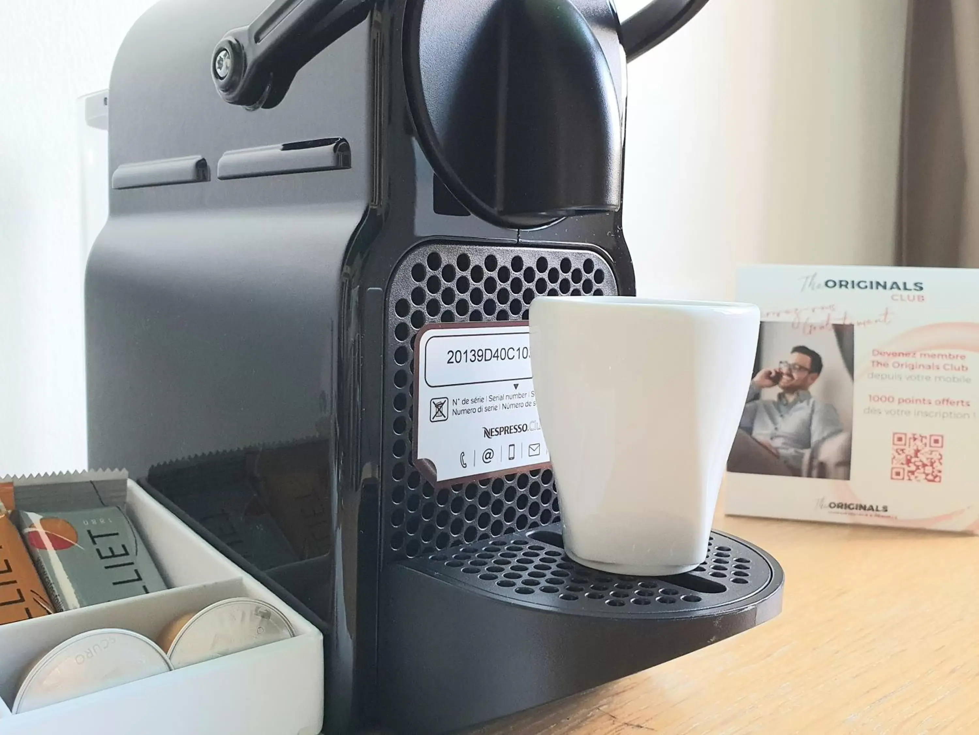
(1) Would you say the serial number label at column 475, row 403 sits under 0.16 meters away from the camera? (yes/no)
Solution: no
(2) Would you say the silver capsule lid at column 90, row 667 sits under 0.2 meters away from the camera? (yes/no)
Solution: no
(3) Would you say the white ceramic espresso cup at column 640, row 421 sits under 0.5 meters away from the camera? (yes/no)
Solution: yes
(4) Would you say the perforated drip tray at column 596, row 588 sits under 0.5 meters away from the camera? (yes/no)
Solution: yes
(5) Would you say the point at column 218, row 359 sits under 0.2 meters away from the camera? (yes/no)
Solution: no
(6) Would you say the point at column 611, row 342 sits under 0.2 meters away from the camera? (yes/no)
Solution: no
